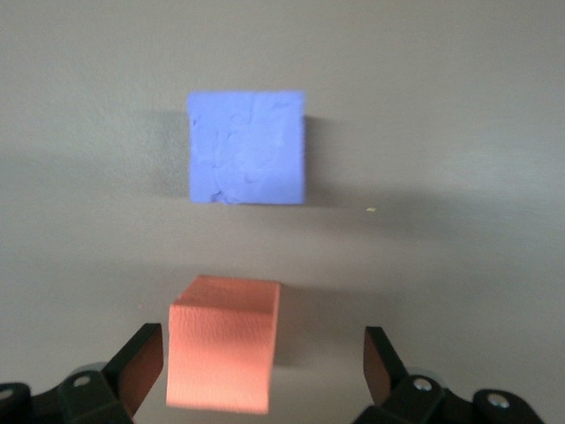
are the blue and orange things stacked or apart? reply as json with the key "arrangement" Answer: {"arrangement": "apart"}
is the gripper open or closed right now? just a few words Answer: it's open
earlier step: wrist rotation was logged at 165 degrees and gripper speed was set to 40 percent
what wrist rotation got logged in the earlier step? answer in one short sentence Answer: the wrist rotation was logged at 165 degrees.
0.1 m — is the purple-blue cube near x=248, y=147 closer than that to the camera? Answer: No.
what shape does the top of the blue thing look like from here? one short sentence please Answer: it looks like a square.
